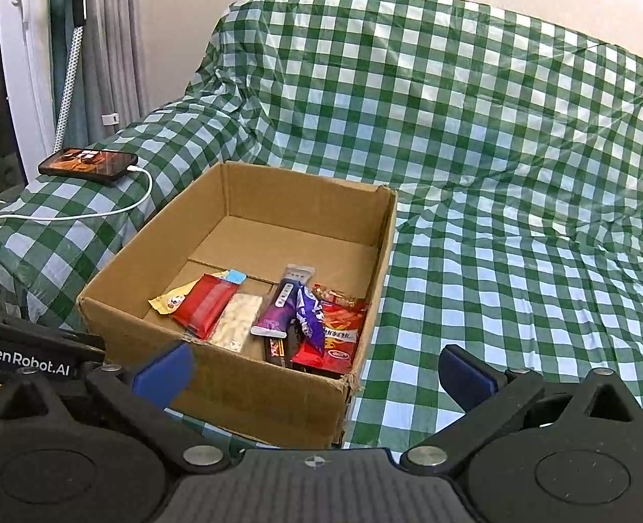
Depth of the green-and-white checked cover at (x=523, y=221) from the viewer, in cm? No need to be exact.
72 centimeters.
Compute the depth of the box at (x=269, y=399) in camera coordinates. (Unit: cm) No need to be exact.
I'd say 31 centimeters.
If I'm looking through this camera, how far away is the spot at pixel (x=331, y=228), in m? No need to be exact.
That's 0.60 meters.
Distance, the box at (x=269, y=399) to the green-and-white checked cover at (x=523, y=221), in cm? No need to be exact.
That's roughly 66 centimeters.
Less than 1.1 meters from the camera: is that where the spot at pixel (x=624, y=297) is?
yes
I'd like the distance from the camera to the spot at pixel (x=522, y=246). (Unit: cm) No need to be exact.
65 centimeters, roughly.
